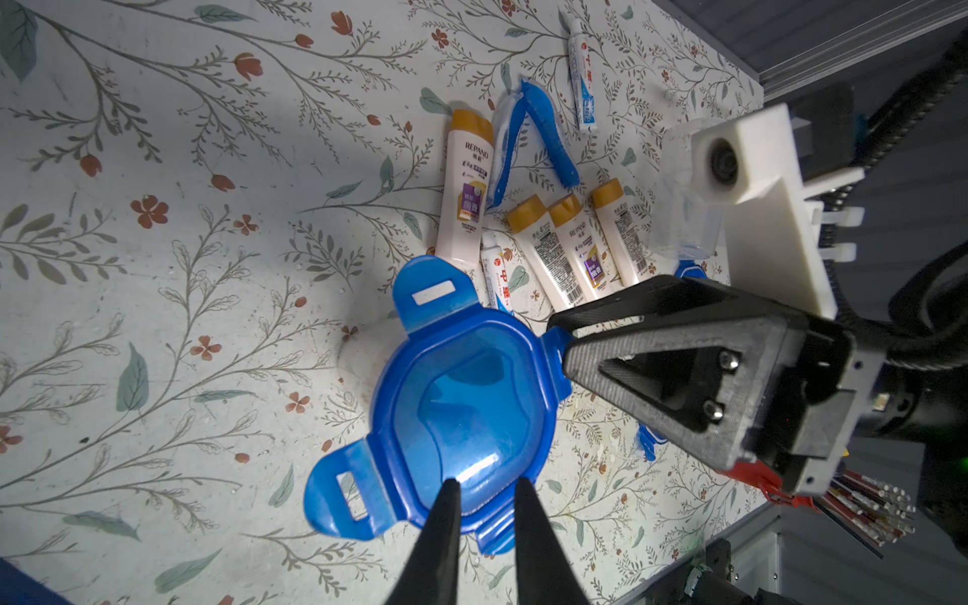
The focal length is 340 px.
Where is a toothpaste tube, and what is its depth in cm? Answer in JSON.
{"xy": [580, 57], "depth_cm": 35.1}
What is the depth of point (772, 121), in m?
0.120
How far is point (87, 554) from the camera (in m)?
0.180
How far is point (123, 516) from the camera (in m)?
0.187
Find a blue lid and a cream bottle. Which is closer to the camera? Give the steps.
Blue lid: at (472, 389), depth: about 12.9 cm
Cream bottle: at (529, 219), depth: about 30.8 cm
Comparison: 12.9 < 30.8
Answer: blue lid
